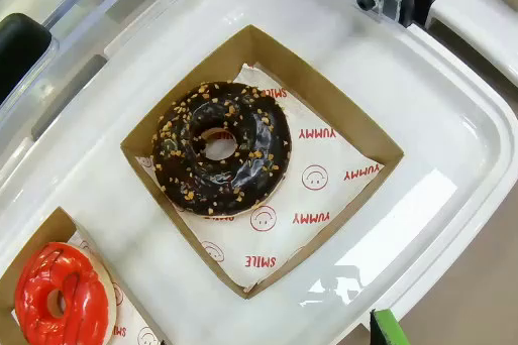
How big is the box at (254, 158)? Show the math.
Real span ≈ 14.7 cm
Edge pixels: (178, 82), (331, 235)
Apparent span = √((331 − 178)² + (235 − 82)²) = 216 px
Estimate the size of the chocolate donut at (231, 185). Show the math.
Real span ≈ 8.8 cm
Edge pixels: (153, 148), (290, 148)
Apparent span = 290 − 153 = 137 px
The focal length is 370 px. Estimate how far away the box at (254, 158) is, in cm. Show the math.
Depth = focal length × real span / apparent span = 370 × 14.7 / 216 = 25.2 cm
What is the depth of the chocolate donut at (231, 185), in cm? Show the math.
Depth = focal length × real span / apparent span = 370 × 8.8 / 137 = 23.8 cm
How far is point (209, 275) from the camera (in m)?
0.25
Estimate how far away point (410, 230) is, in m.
0.22
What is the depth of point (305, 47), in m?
0.26
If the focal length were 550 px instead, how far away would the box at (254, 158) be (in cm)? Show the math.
Depth = focal length × real span / apparent span = 550 × 14.7 / 216 = 37.4 cm
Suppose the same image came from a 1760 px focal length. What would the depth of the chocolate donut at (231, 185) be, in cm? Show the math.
Depth = focal length × real span / apparent span = 1760 × 8.8 / 137 = 113.1 cm
